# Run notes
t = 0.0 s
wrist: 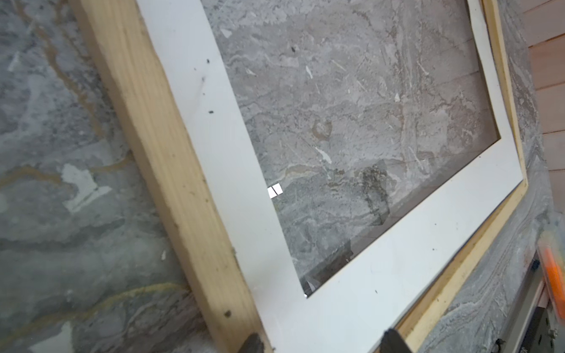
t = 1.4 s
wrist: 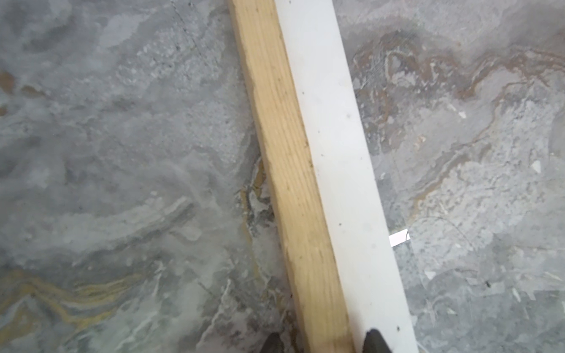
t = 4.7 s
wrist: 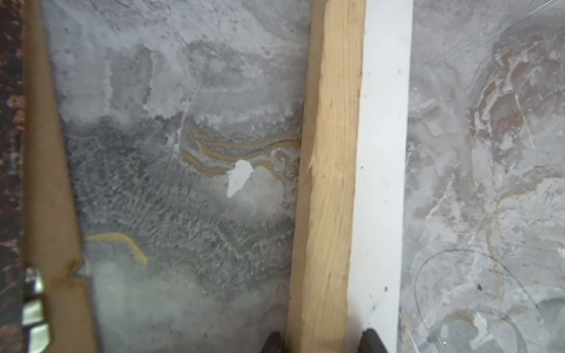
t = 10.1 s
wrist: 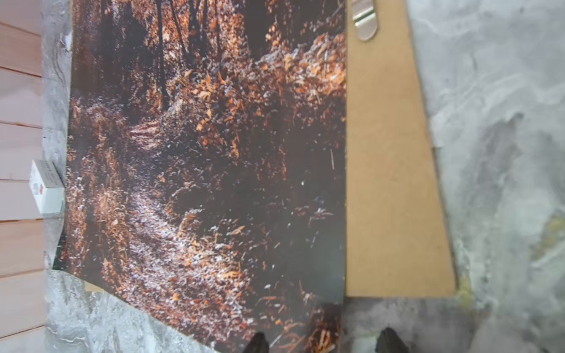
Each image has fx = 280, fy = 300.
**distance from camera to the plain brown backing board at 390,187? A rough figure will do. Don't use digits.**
eighty-eight millimetres

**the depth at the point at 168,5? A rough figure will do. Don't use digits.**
one hundred eighty-four millimetres

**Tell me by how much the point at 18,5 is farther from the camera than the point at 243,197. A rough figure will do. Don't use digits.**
three hundred nine millimetres

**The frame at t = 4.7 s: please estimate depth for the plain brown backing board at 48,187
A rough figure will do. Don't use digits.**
ninety-two millimetres

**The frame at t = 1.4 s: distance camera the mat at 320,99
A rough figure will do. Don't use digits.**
one hundred sixteen millimetres

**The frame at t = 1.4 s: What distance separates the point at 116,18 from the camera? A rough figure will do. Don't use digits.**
one hundred thirteen millimetres

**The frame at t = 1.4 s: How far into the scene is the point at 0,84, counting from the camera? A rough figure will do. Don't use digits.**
one hundred seven millimetres

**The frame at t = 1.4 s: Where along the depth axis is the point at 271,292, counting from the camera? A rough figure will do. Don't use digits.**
one hundred five millimetres

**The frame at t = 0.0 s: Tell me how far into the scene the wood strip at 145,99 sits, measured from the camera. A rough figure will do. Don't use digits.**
one hundred millimetres

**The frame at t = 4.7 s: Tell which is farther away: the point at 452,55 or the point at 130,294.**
the point at 452,55

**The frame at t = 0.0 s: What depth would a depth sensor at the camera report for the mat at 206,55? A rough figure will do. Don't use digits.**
one hundred twenty-three millimetres

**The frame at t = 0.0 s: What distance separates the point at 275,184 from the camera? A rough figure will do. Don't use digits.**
one hundred thirty-eight millimetres

